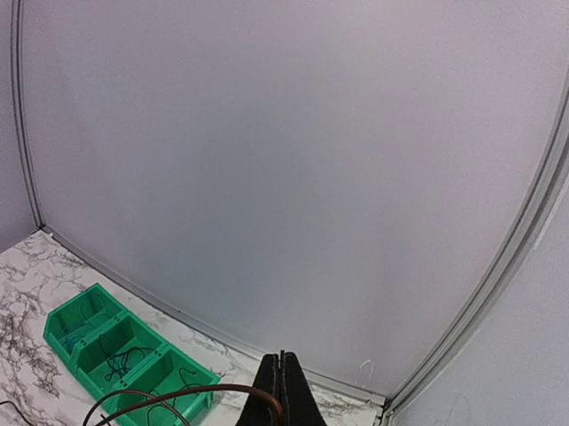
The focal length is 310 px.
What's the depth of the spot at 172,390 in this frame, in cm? 49.9 cm, roughly.
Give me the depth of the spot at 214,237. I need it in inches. 21.3 in from the camera.
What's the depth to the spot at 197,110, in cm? It's about 44.9 cm away.
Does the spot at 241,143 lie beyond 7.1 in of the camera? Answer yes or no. yes
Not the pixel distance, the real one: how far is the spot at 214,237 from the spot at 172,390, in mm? Just about 314 mm.
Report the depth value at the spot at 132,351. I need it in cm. The depth is 55.3 cm.
